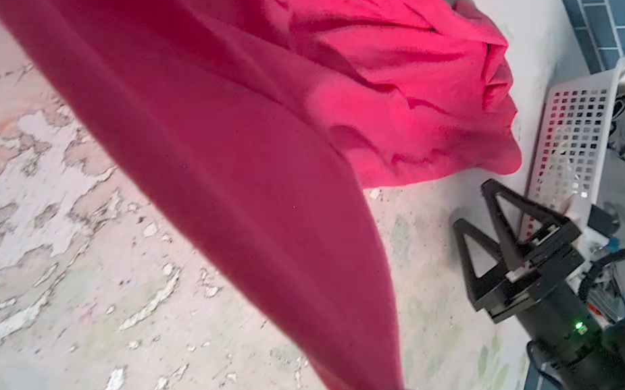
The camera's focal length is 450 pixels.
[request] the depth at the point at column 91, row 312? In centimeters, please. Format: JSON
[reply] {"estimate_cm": 26.7}
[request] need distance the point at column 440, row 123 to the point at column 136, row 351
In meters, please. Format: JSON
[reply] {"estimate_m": 0.305}
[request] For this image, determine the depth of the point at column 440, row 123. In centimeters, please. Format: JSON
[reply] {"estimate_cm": 43.2}
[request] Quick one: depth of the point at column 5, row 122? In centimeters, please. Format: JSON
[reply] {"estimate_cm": 22.6}
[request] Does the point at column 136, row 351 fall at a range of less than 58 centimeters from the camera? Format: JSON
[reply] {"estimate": true}
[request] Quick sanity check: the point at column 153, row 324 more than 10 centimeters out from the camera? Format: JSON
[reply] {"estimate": true}
